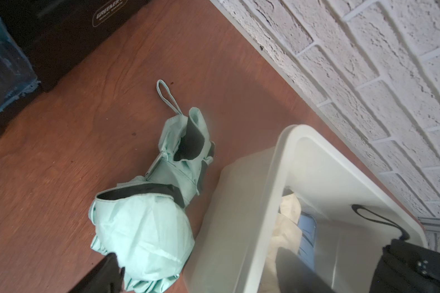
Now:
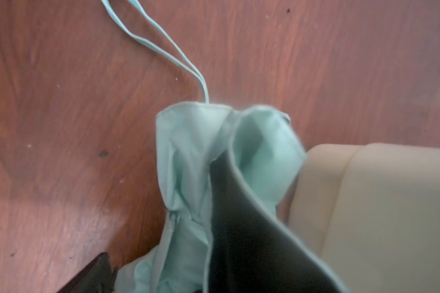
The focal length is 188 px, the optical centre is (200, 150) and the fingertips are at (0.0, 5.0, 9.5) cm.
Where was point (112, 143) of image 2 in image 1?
[139, 131]
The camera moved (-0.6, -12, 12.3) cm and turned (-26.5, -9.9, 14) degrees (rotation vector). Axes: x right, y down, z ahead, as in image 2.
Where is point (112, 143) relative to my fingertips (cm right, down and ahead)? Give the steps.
Same point in image 1: (139, 131)
Lens distortion: small
Without the rotation = (139, 131) rotated by (26.5, 9.9, -14) degrees = (153, 50)
Shift in y = 50 - 143 = -93 px
Pixels from centre = 50 - 150 = -100 px
Depth = (focal length * move down - pixels from centre * move ahead) / shift = (188 * (-12) - (-100) * 12.3) / (-93) = (-2256 - (-1230)) / (-93) = -1026 / (-93) = 11.0 cm
Right of the camera = (x - centre x) * depth / focal length = (112 - 200) * 11.0 / 188 = -5.1 cm
Down from the camera = (y - centre y) * depth / focal length = (143 - 150) * 11.0 / 188 = -0.4 cm
From the fingertips = (right, down, depth) - fingertips = (-5.1, -0.4, 11.0) - (0.0, 5.0, 9.5) = (-5.1, -5.4, 1.5) cm
Would the fingertips close on that exact spot? no
